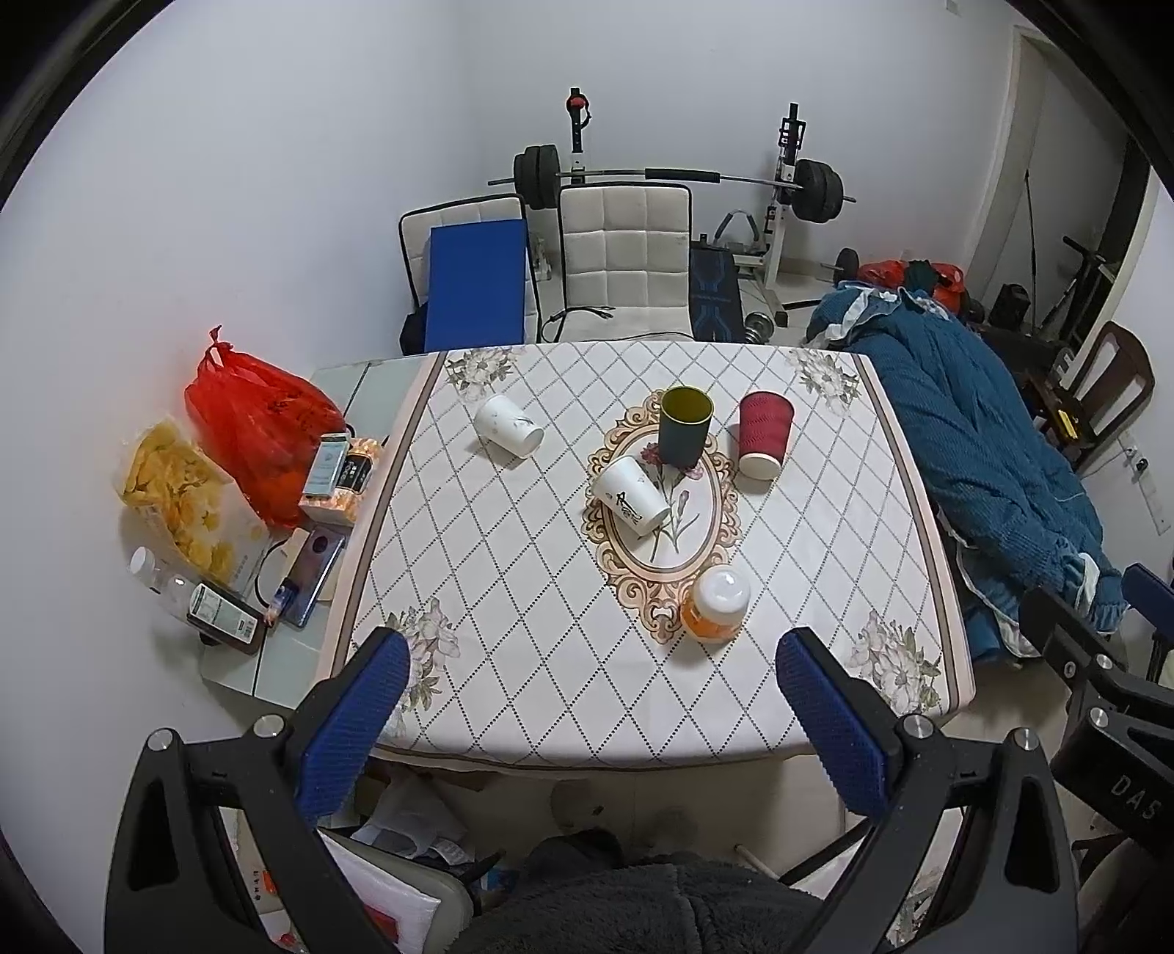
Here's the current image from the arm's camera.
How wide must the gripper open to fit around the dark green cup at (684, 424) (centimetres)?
Approximately 6.6 centimetres
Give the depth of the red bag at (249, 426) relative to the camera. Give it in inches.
Approximately 21.3 inches
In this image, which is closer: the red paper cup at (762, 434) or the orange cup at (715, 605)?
The orange cup
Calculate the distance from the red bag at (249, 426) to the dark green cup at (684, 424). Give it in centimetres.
Approximately 64.6 centimetres
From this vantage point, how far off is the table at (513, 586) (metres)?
Approximately 0.564 metres
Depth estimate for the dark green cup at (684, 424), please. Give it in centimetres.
Approximately 55.8 centimetres
